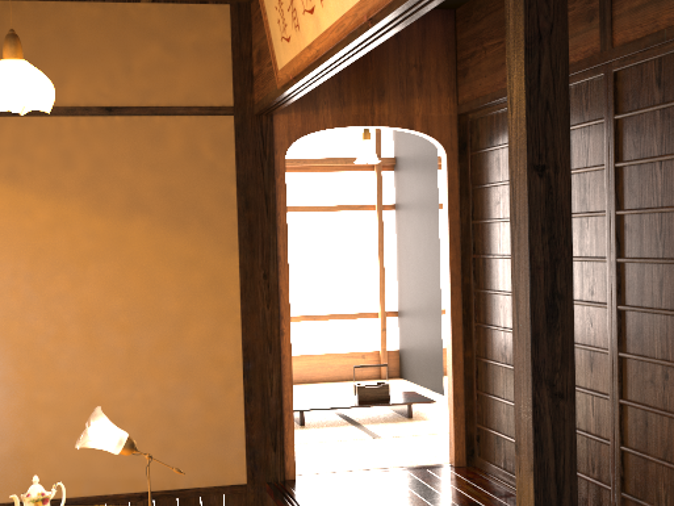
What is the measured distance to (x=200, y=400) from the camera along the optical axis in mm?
6278

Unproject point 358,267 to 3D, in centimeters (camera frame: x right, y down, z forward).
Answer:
(28, 19, 1518)

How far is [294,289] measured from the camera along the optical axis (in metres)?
14.9

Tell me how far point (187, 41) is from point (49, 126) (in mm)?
855

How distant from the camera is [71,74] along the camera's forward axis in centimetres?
613

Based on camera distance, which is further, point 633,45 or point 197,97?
point 197,97

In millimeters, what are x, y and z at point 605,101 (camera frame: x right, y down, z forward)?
(1096, -617, 4771)

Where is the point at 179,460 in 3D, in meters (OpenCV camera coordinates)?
(-0.85, 1.12, 6.25)

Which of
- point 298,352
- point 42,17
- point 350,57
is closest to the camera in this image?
point 350,57

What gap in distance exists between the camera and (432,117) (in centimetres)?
656

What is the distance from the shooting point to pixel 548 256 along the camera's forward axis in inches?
101

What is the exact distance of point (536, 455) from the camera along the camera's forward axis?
255cm

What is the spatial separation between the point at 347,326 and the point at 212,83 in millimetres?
9060

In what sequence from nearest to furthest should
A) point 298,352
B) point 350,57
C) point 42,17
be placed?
point 350,57
point 42,17
point 298,352

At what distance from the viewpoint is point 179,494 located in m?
6.25

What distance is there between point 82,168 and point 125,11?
86 centimetres

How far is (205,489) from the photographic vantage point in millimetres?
6280

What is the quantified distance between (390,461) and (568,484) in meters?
4.31

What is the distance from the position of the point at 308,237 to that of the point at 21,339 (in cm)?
906

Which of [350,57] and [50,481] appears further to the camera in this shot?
[50,481]

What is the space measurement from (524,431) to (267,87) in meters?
3.61

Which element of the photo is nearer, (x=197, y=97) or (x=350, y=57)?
(x=350, y=57)

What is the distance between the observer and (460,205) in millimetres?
6587
